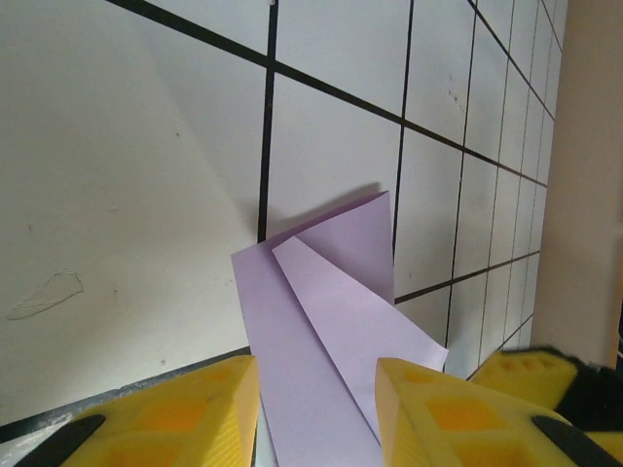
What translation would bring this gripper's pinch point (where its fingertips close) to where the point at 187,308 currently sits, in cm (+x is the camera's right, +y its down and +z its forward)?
(-3.8, -1.2, 2.1)

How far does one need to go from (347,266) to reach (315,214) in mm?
34

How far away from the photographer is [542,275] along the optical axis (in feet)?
2.081

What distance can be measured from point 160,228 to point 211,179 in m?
0.022

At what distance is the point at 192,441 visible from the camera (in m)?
0.058

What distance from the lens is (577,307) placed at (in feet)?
2.002

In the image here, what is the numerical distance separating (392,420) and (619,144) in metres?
0.699

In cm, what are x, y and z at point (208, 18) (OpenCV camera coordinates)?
(-2.9, -6.3, 11.1)

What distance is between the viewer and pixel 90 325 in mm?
94

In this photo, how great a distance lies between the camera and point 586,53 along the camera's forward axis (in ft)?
1.970

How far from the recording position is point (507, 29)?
34.4 centimetres

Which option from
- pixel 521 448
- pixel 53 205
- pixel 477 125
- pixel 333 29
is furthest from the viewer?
pixel 477 125

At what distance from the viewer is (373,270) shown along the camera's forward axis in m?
0.199

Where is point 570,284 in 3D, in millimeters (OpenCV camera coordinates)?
(421, 78, 614)

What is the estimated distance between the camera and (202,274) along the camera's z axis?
118mm

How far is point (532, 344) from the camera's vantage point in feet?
2.112

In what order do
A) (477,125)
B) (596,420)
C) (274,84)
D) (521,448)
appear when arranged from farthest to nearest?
(477,125)
(596,420)
(274,84)
(521,448)

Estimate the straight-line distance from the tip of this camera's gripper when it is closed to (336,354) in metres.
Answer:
0.084

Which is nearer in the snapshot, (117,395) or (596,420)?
(117,395)

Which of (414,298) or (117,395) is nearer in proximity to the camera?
(117,395)

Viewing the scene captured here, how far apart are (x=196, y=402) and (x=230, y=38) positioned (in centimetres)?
10.2

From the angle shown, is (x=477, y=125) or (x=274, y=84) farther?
(x=477, y=125)

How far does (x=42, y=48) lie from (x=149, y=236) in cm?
4.8

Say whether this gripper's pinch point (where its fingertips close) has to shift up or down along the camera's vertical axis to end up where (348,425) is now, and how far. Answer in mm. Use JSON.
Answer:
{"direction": "down", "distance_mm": 62}

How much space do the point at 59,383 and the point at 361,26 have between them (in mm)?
171

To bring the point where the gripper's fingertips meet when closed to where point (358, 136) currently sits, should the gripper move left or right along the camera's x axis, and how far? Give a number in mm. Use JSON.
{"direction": "right", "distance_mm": 21}

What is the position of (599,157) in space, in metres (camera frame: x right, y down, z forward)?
(0.450, -0.122, 0.592)
